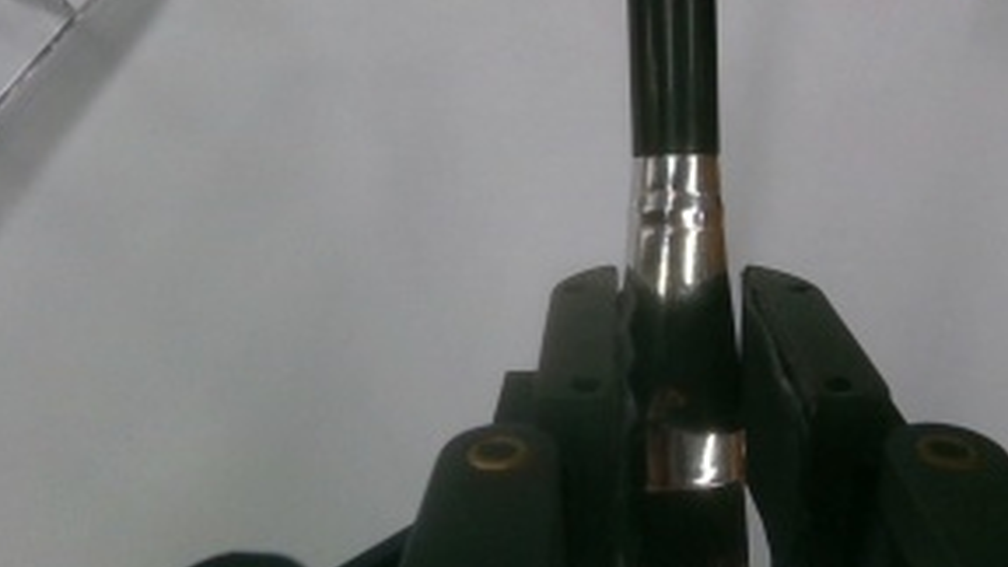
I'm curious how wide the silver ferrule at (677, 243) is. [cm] 1.0cm
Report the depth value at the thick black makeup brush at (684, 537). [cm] 8.7cm
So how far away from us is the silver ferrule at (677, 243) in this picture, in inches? 3.3in
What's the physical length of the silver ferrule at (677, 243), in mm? 15mm
